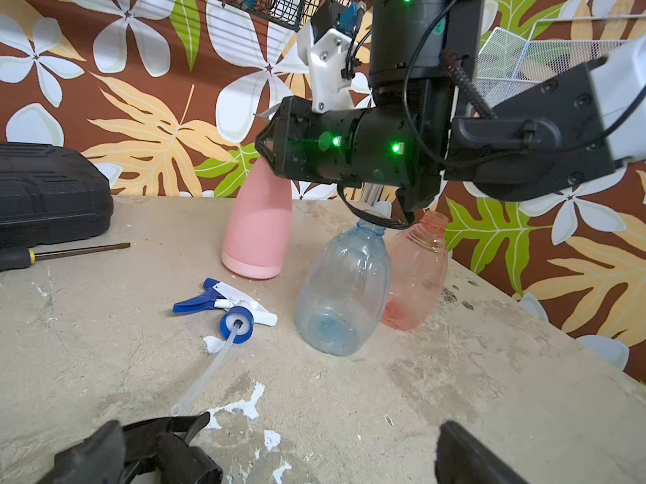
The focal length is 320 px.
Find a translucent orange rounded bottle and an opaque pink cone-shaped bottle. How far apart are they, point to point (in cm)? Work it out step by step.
Translucent orange rounded bottle: at (416, 272), depth ≈ 37.1 cm
Opaque pink cone-shaped bottle: at (257, 228), depth ≈ 36.4 cm
Offset in the image plane ≈ 19.3 cm
Depth offset = 37.1 - 36.4 = 0.7 cm
Straight-line distance = √(offset in the image plane² + depth offset²) = √(19.3² + 0.7²) = 19.3 cm
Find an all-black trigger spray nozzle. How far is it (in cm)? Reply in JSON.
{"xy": [174, 465], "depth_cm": 18.2}
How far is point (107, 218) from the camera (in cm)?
38.5
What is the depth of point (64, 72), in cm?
42.2
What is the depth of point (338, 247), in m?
0.30
